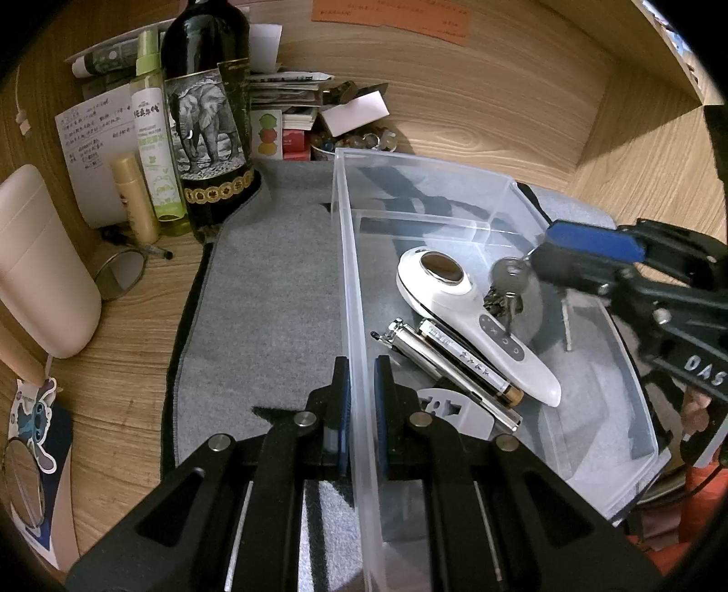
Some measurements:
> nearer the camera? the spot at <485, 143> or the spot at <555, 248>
the spot at <555, 248>
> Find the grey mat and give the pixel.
<269, 292>
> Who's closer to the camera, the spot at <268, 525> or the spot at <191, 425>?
the spot at <268, 525>
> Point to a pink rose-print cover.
not found
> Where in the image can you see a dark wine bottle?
<205, 119>
